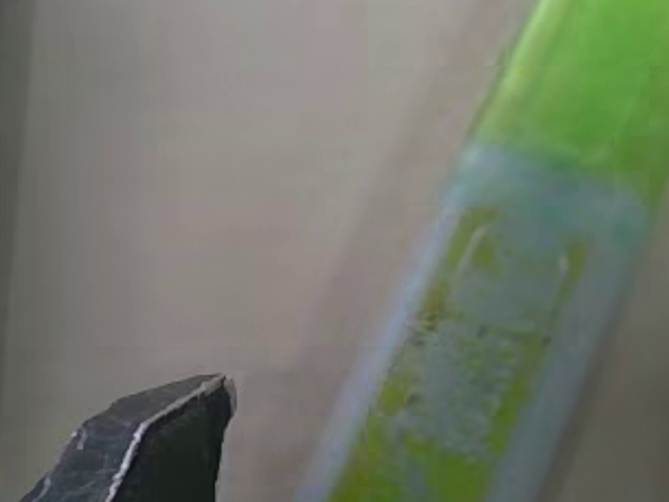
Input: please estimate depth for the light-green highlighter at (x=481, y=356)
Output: Estimated at 3.9 inches.
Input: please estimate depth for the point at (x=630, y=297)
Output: Estimated at 4.2 inches.
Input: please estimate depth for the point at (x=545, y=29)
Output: Estimated at 4.4 inches.
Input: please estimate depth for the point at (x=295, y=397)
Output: Estimated at 4.4 inches.
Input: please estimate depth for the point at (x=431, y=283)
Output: Estimated at 4.1 inches.
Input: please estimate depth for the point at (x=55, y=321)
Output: Estimated at 4.8 inches.
